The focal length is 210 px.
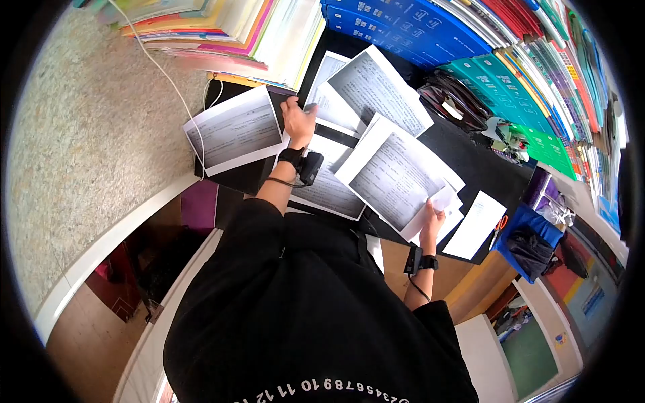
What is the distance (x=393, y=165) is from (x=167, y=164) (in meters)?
0.642

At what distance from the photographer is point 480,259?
0.726 metres

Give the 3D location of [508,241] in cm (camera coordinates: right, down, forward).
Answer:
(132.8, 32.9, 96.1)

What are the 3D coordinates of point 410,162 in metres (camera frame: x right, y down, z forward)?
(0.242, -0.085, 0.506)

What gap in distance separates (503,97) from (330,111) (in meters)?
0.474

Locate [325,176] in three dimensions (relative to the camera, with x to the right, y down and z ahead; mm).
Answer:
(16, -54, 613)

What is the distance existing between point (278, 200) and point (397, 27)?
43.5cm

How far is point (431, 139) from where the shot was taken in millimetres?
578

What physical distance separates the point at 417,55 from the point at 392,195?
39.0 cm

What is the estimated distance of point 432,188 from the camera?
49.6 cm

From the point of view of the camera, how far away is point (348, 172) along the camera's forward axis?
1.860 feet

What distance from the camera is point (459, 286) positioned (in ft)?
5.458

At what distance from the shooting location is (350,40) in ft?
1.447

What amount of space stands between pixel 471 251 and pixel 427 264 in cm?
55.3

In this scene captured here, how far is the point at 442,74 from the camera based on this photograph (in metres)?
0.375

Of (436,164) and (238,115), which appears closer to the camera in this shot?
(436,164)

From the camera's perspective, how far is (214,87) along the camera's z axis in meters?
0.507

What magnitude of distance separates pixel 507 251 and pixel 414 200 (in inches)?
51.08

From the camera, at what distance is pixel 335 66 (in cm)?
48.4

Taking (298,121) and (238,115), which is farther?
(238,115)
